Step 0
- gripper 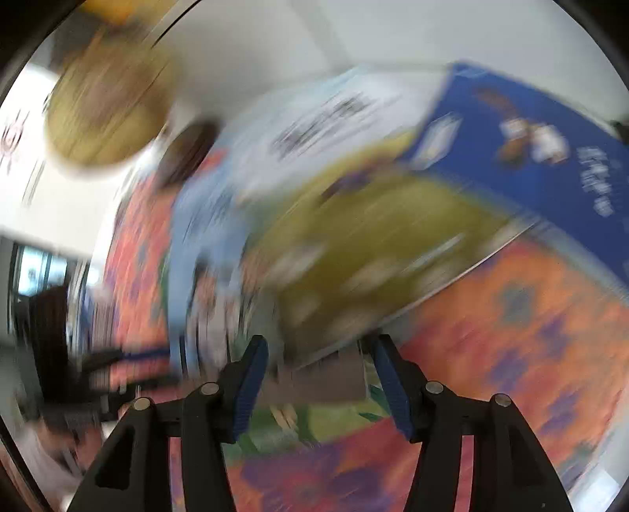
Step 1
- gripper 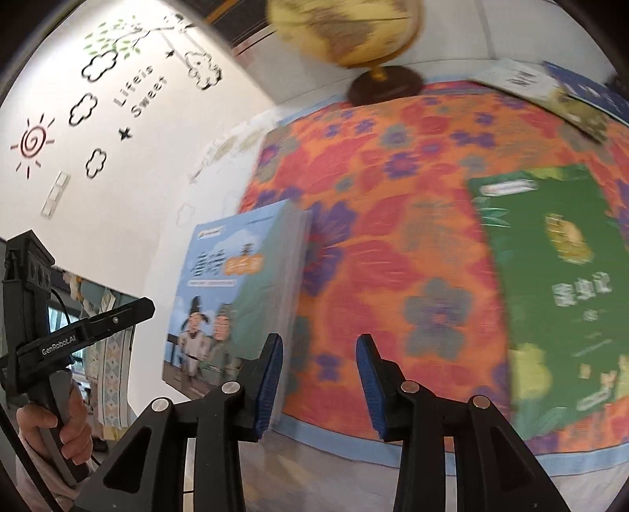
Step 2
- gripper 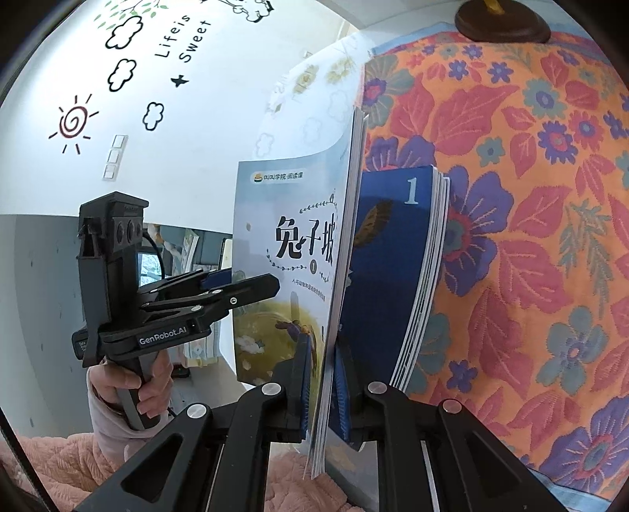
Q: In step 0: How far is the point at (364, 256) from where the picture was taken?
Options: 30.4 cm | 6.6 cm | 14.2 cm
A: 14.2 cm
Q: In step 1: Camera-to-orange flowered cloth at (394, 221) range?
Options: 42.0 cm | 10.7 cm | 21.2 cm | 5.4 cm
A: 21.2 cm
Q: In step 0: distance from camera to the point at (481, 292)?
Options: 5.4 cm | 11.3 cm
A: 11.3 cm
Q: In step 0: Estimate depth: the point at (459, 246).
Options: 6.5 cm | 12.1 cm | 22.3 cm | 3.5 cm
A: 12.1 cm
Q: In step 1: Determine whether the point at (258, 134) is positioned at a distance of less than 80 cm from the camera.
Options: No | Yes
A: Yes
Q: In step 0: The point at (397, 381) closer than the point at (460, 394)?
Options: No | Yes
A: Yes
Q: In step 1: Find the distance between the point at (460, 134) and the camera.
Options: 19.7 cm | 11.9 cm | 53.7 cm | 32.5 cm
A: 19.7 cm
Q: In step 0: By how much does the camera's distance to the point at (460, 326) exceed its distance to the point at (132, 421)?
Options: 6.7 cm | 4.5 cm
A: 6.7 cm
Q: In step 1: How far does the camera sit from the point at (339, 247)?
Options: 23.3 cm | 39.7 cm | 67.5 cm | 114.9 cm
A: 23.3 cm
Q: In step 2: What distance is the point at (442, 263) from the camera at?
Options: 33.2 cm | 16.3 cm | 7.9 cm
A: 16.3 cm
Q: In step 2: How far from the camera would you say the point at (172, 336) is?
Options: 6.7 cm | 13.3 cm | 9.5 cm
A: 13.3 cm
